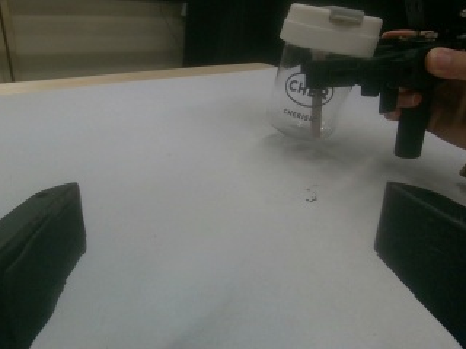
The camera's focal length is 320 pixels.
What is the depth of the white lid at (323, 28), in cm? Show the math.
Actual size ~ 7.6 cm
Endpoints: (285, 22), (377, 37)
Size in the image = sqrt((377 - 285)**2 + (37 - 22)**2) = 93 px
Distance = focal length * actual size / size in the image = 320 * 7.6 / 93 = 26.2 cm
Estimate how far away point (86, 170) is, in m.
0.257
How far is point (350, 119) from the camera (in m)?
0.442
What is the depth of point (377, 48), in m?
0.295
